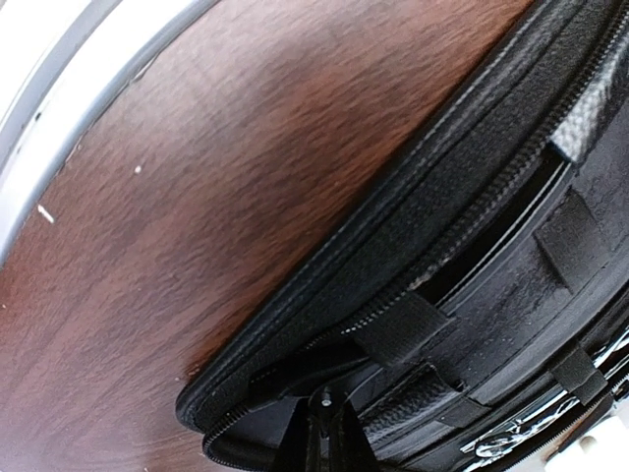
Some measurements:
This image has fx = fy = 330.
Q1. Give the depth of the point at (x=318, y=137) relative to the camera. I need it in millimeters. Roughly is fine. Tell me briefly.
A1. Approximately 68 mm.

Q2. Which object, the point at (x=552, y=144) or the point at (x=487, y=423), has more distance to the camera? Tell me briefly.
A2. The point at (x=487, y=423), I'd say.

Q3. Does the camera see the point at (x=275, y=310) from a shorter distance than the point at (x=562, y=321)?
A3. yes

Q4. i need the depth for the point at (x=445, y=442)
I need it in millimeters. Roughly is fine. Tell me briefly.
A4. I'd estimate 140 mm.

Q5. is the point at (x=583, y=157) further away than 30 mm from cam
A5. yes

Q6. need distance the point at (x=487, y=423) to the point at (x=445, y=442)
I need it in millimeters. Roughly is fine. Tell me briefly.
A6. ~24 mm

